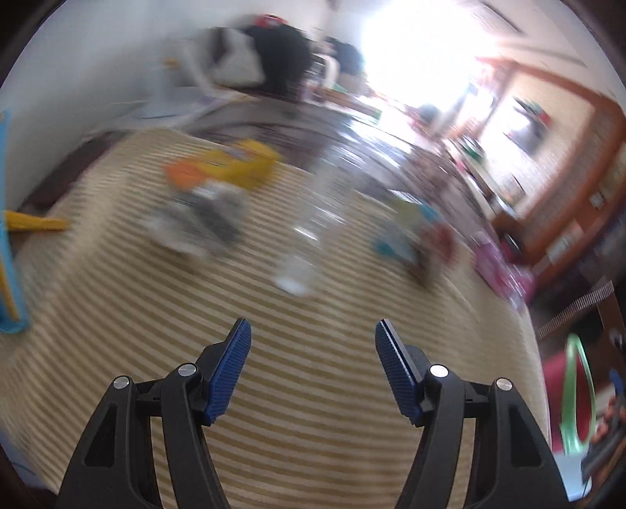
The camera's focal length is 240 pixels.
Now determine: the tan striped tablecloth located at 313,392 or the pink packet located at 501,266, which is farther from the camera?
The pink packet

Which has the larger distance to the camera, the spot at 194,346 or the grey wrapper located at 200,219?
The grey wrapper located at 200,219

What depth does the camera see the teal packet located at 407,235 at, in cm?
25.3 cm

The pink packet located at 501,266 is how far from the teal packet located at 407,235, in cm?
18.3 cm

